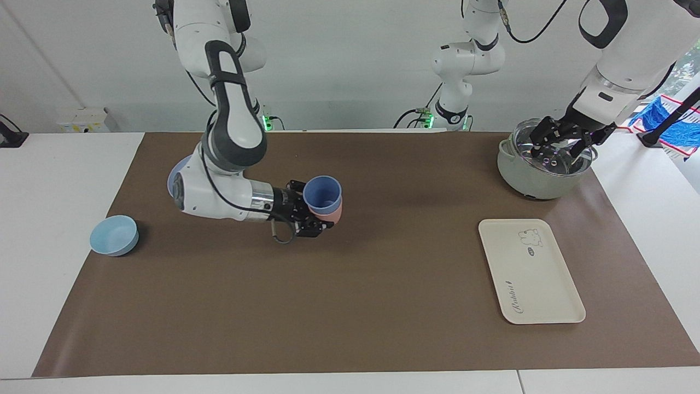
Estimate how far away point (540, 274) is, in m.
0.926
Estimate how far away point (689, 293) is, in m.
0.918
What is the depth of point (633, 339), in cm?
84.4
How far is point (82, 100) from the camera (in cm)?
180.9
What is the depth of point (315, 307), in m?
0.871
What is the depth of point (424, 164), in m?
1.164
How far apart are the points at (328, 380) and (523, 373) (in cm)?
45.5
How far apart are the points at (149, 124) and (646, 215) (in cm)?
234.4
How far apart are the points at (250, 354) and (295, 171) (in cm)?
57.3
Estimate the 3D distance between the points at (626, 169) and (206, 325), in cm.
143.5
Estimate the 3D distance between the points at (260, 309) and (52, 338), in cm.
49.2
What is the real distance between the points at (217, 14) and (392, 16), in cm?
106.1
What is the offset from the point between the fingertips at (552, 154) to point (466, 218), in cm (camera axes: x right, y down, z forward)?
-9.0, 15.9, 29.4
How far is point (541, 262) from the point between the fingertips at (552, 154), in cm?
36.0
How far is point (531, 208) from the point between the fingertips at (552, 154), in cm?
36.8
